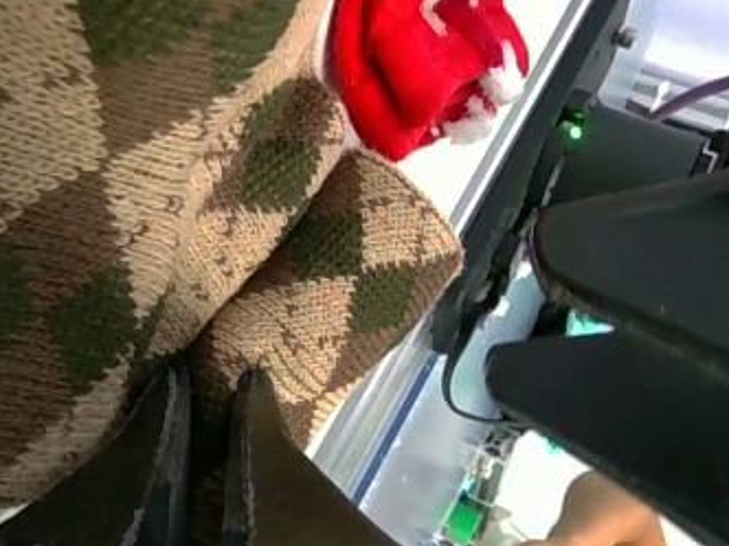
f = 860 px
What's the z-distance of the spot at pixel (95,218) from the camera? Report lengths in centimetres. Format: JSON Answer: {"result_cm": 10.0}
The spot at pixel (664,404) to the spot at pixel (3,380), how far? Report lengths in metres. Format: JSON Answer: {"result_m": 0.143}
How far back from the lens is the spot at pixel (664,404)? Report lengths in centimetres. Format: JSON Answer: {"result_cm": 19.3}
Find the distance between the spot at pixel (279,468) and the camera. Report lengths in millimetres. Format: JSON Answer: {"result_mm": 97}
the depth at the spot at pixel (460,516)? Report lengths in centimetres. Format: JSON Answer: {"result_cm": 84.9}
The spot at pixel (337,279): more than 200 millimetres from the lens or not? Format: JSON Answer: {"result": false}
